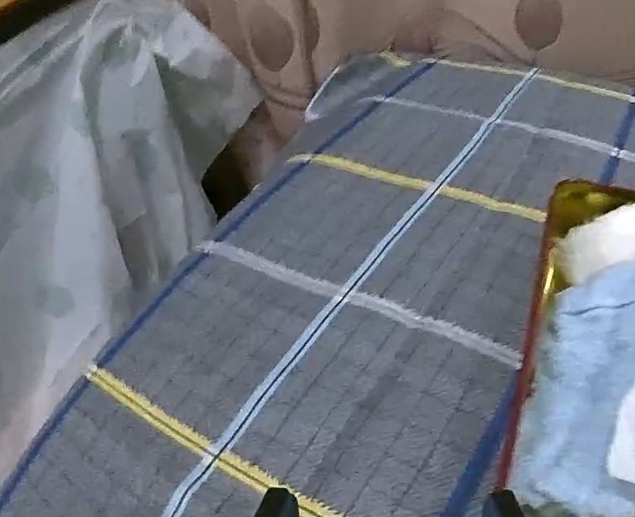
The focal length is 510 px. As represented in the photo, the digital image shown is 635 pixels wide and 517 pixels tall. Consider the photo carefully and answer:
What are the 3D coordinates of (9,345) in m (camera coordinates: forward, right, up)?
(0.593, -0.425, -0.093)

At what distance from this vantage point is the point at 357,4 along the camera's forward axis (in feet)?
1.57

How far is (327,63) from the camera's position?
20.16 inches

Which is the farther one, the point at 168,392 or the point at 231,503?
the point at 168,392

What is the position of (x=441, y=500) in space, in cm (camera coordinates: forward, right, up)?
(17.7, 4.8, -9.4)

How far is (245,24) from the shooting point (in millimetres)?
510

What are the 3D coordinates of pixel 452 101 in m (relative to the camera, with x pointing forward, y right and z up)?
(0.424, 0.114, 0.142)

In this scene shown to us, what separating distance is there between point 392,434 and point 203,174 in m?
0.73

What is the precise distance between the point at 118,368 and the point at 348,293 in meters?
0.14

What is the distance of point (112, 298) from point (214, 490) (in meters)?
0.51

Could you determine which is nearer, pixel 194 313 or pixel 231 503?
pixel 231 503

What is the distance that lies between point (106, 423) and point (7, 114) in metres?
0.50

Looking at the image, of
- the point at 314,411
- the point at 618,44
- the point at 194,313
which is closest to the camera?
the point at 314,411

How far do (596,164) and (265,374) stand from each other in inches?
10.68

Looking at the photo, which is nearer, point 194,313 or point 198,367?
point 198,367

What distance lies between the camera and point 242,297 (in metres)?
0.28

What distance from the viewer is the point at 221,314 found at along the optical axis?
279 mm

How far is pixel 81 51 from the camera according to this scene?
0.59 meters

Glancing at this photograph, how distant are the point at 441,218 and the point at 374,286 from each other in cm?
6.9

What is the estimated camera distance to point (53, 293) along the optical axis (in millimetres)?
627

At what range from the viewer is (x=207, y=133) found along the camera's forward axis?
808 mm

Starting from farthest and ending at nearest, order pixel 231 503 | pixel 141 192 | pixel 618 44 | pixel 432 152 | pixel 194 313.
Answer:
pixel 141 192 > pixel 618 44 > pixel 432 152 > pixel 194 313 > pixel 231 503

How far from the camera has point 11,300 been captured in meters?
0.59
